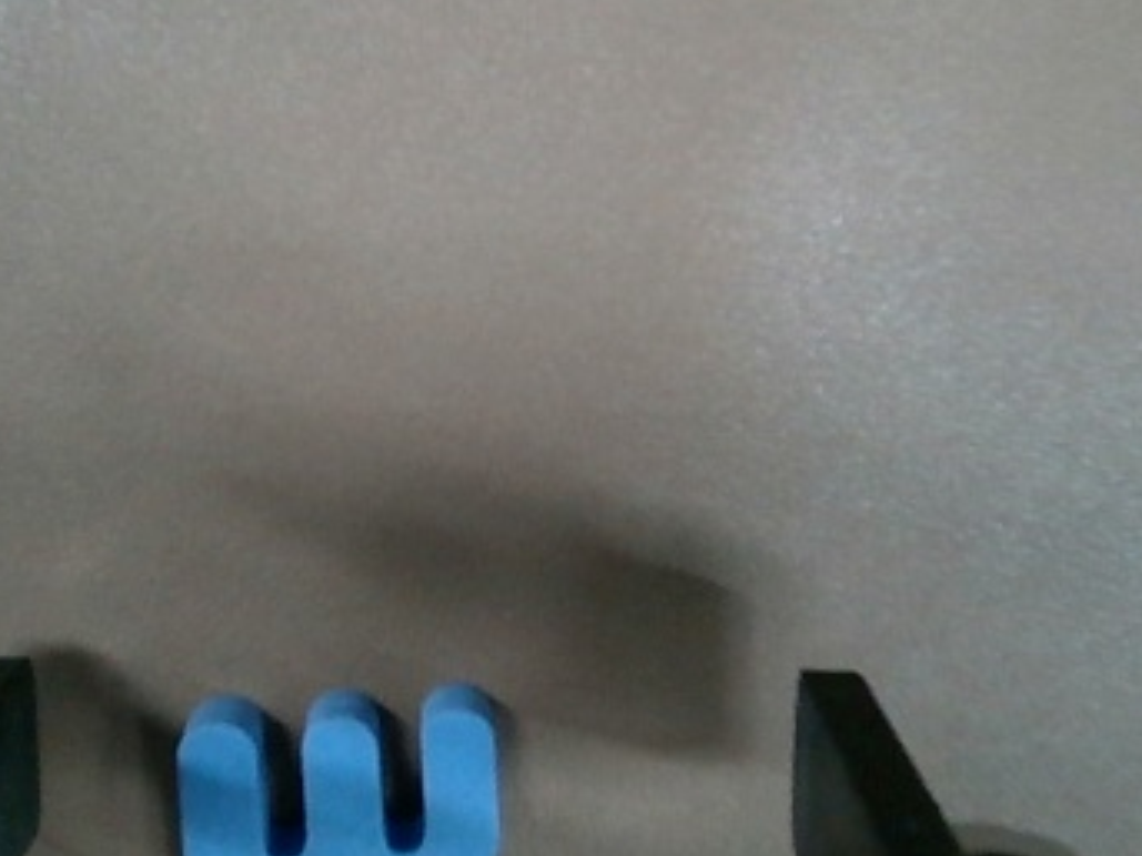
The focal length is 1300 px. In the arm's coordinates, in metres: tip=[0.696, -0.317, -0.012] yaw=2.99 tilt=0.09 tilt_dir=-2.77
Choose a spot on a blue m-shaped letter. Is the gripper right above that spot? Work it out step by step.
Blue m-shaped letter: pixel (344, 801)
Going straight down, the gripper lands at: (418, 732)
Gap right in the picture: about -0.008 m
Gap up in the picture: about -0.001 m
Picture right, in the arm's axes = (cos(yaw), sin(yaw)) = (cos(2.99), sin(2.99)) = (-0.989, 0.151)
Picture up, in the arm's axes = (-sin(yaw), cos(yaw)) = (-0.151, -0.989)
Move = gap right * picture right + gap up * picture up = -0.008 * (-0.989, 0.151) + (-0.001) * (-0.151, -0.989) = (0.008, 0.000) m
Goal = tip + move = (0.696, -0.317) + (0.008, 0.000) = (0.704, -0.317) m
Length of the move = sqrt(0.008^2 + 0.000^2) = 0.008 m
Lined up (within 0.02 m)? 0.008 < 0.02, so yes
